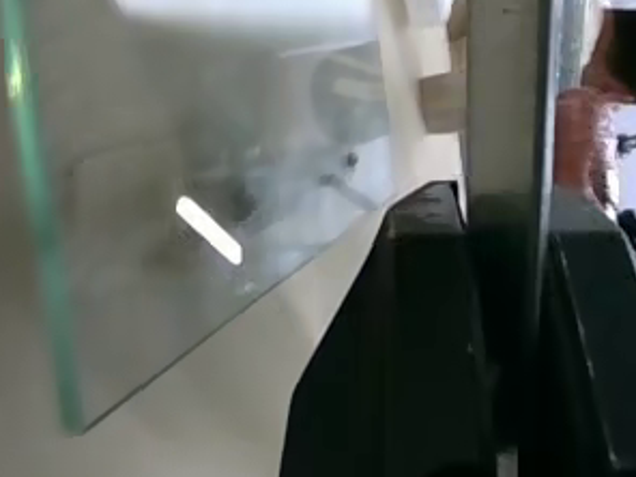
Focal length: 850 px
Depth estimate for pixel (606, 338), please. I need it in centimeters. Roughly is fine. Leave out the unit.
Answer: 6
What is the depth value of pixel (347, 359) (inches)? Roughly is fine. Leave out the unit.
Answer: 3
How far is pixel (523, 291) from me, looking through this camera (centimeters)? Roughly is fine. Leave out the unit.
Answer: 7
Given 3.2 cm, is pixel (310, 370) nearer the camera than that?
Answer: no
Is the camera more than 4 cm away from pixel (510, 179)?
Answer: yes
